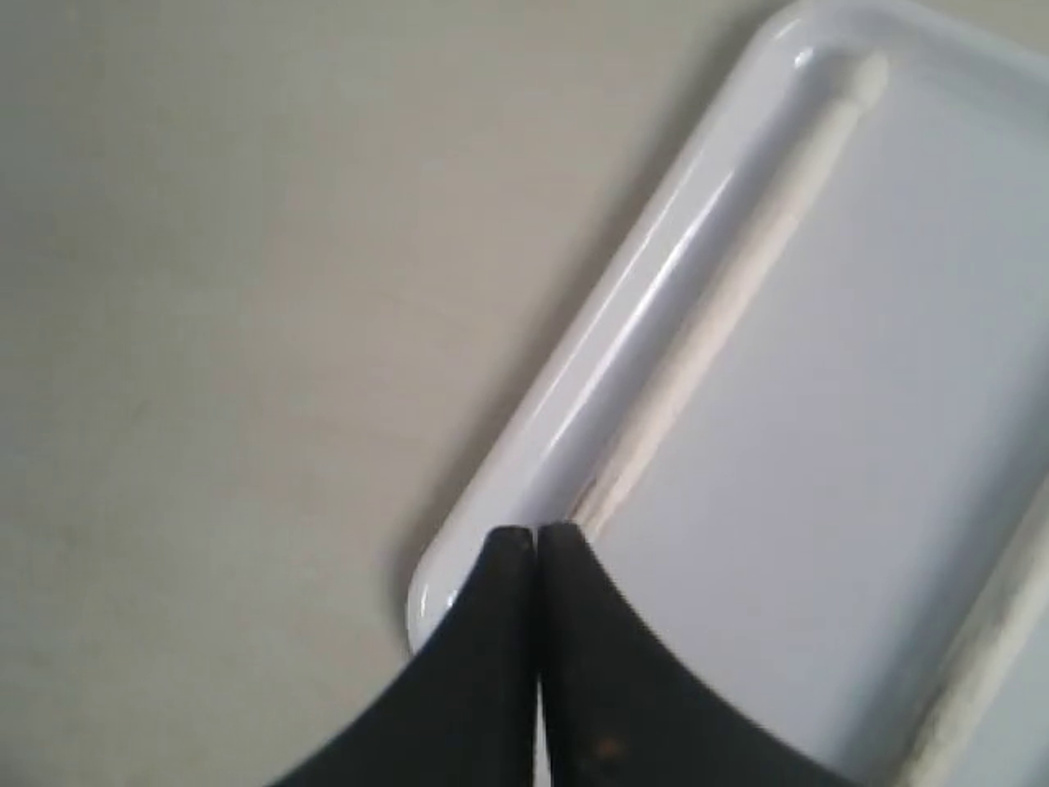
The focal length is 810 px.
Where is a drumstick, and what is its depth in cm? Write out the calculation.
Position in the image: (799, 179)
Opposite edges: (711, 281), (747, 303)
Apparent size = √((747 - 711)² + (303 - 281)²) = 42 px
Real size ≈ 1.4 cm
Depth = focal length × real size / apparent size = 810 × 1.4 / 42 = 27.0 cm
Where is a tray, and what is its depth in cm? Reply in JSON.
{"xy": [817, 523], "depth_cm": 24.7}
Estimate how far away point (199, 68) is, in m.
0.349
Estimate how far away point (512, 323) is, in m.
0.289
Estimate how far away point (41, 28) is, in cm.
38.3
